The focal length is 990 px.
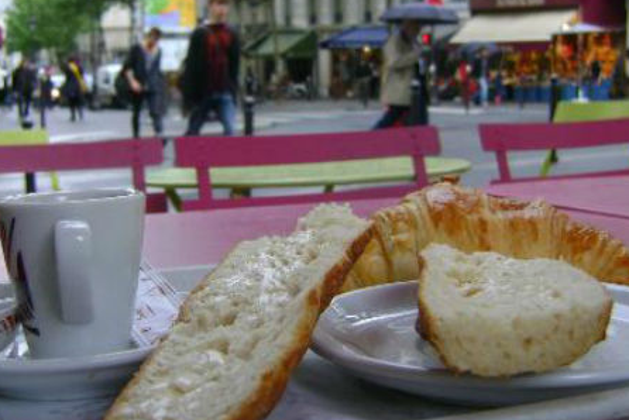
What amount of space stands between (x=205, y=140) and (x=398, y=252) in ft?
7.59

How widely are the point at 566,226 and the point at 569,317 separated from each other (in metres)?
0.33

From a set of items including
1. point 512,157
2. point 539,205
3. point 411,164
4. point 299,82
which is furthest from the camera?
point 299,82

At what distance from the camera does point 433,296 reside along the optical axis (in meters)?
0.72

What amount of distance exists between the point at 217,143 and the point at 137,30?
6002 centimetres

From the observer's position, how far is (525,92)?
33.0m

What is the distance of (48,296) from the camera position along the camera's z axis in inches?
34.0

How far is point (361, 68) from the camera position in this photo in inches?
1337

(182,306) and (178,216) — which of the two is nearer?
(182,306)

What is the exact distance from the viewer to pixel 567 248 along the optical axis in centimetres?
101

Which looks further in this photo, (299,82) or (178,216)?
(299,82)

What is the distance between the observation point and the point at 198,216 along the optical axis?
2102 mm

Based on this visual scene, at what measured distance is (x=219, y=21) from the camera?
905cm

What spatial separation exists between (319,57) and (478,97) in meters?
13.8

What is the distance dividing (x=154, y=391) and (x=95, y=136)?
66.7ft

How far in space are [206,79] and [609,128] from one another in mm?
5616

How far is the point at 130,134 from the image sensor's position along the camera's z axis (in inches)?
807

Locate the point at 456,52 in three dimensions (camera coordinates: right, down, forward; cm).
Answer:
(501, -556, 3499)

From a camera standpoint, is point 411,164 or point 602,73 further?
point 602,73

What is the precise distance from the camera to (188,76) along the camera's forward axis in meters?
9.13

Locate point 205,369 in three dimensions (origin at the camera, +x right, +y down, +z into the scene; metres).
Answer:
(-0.08, 0.11, 0.71)

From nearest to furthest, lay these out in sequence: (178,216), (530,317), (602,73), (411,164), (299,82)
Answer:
(530,317) < (178,216) < (411,164) < (602,73) < (299,82)

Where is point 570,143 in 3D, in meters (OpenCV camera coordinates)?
(1.02, -0.27, 3.97)
